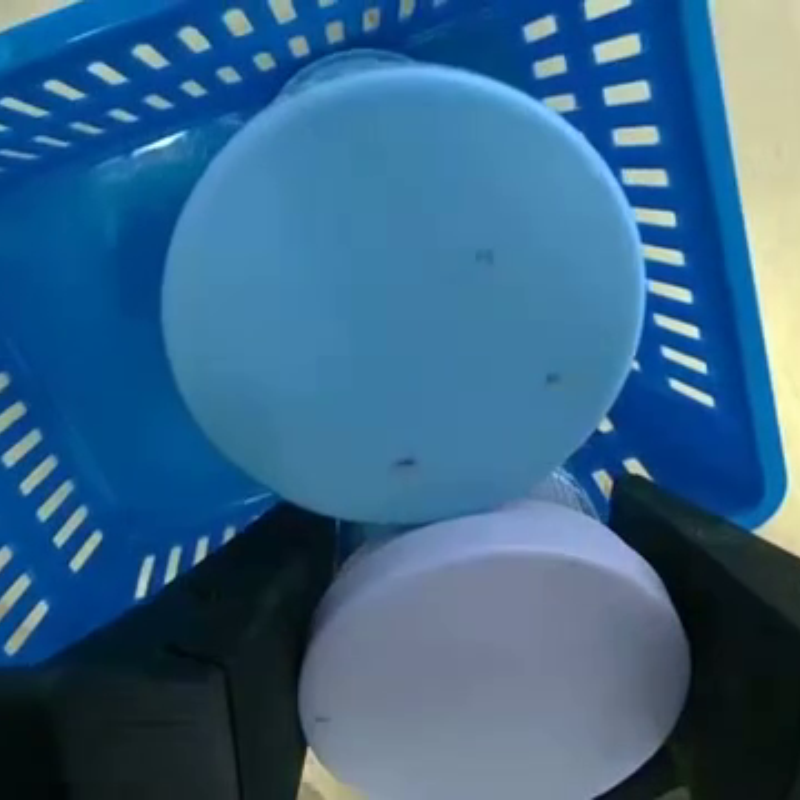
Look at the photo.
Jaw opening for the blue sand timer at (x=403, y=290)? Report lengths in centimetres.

Approximately 4 cm

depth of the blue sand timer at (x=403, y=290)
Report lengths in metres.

Approximately 0.06 m

